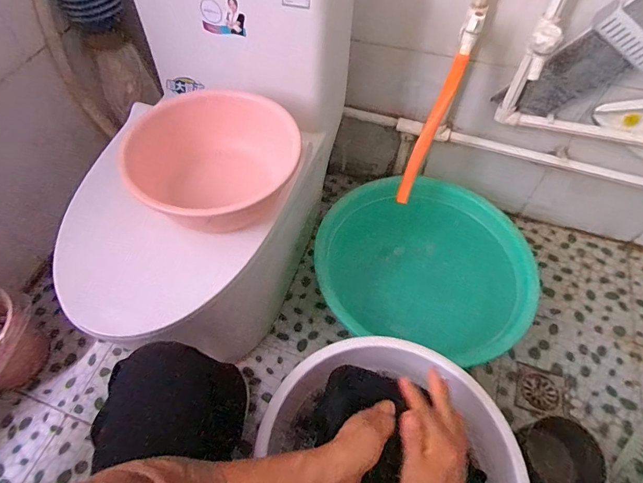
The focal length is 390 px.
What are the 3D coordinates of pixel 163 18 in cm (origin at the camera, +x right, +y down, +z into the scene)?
(-30.6, -43.0, 74.3)

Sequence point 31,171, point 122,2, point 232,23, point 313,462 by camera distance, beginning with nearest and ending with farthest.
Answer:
point 313,462 → point 232,23 → point 122,2 → point 31,171

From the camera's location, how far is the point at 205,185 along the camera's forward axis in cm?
74.4

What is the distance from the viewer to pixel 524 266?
2.881ft

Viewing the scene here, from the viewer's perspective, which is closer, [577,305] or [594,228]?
[577,305]

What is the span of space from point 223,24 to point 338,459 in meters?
0.685

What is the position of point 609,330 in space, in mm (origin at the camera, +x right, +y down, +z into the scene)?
(700, 218, 1010)

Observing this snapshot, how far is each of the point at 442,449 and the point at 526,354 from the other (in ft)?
2.190

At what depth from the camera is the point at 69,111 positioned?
1.118 metres

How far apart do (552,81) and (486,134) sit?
0.199 metres

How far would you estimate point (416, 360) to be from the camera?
61.2cm

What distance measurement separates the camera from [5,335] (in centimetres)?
79.0

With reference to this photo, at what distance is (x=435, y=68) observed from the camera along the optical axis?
37.04 inches

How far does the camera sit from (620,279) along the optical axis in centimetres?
108.5

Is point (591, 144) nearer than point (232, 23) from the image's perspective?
No

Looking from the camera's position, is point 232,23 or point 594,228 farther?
point 594,228

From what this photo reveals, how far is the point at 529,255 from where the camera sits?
888 millimetres

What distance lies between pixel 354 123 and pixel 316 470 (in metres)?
0.962

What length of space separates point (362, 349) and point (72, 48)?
993mm

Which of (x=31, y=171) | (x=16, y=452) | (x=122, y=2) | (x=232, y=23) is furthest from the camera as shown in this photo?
(x=31, y=171)

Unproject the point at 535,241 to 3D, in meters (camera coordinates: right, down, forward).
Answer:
(0.606, 0.000, 1.162)

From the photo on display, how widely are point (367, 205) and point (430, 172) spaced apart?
28.0 centimetres

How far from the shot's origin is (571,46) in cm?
76.0
